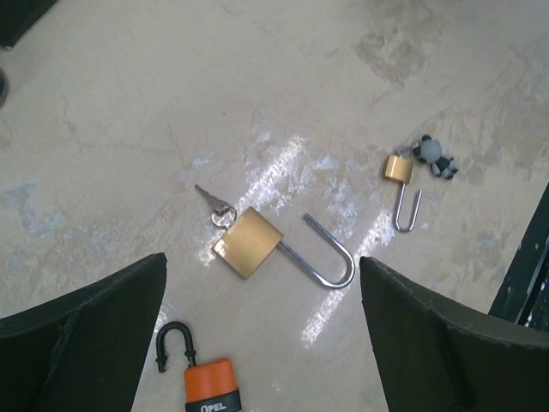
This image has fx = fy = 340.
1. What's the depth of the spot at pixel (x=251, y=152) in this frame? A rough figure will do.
about 14 in
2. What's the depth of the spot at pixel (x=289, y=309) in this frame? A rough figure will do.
about 13 in
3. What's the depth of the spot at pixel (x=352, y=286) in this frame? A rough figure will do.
about 13 in
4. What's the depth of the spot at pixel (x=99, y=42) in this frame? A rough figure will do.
about 14 in
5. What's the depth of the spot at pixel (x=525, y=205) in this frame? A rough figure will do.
about 16 in
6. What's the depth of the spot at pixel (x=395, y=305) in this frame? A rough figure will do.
about 4 in
